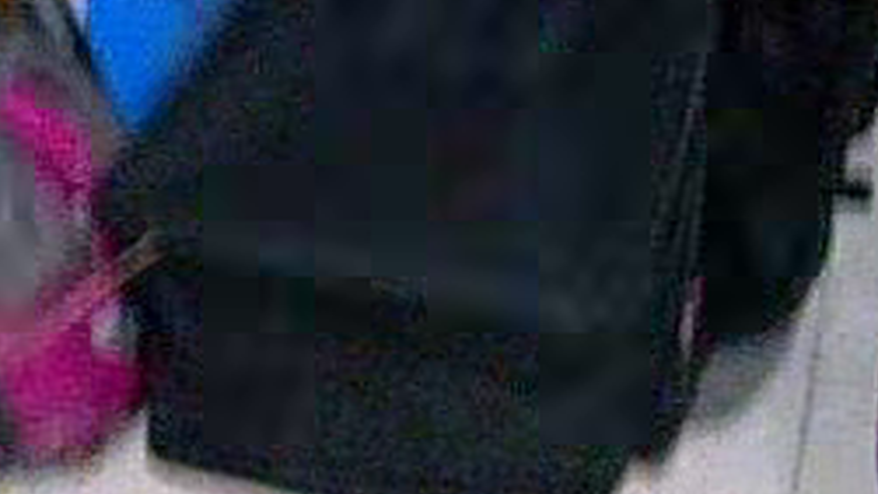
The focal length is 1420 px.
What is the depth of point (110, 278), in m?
0.917
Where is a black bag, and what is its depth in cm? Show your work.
Position in the image: (421, 187)
Opposite edges: (116, 175), (693, 247)
Span in pixels = sqrt((693 - 116)^2 + (247 - 175)^2) = 581 px
Physical span ≈ 36.3 cm
Depth = focal length * physical span / span in pixels = 1420 * 36.3 / 581 = 88.7 cm
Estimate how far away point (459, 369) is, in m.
0.845
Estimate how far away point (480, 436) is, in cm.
87.7
